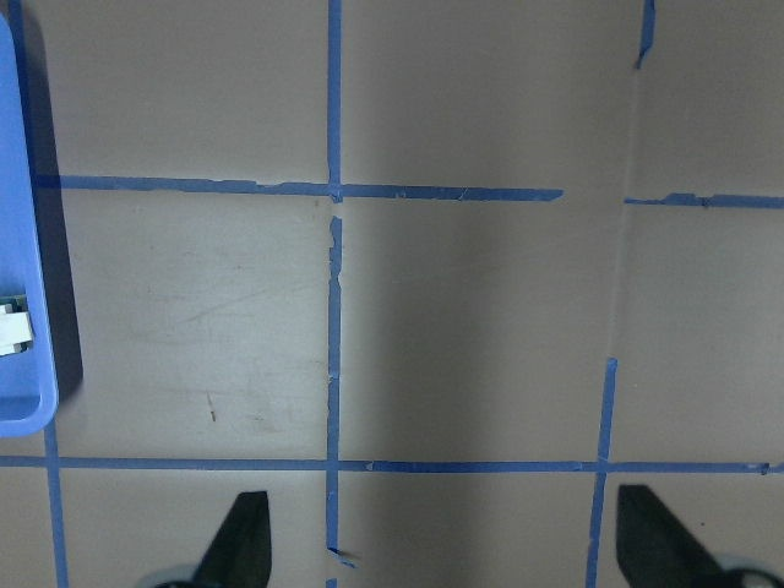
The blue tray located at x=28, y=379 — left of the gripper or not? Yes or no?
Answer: yes
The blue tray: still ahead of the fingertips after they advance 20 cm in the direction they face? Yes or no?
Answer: yes
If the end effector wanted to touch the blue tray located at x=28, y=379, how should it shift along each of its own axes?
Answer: left by 31.9 cm, down by 4.6 cm, forward by 30.4 cm
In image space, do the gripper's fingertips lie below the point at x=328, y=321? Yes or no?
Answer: yes
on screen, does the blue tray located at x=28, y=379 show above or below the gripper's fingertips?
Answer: above
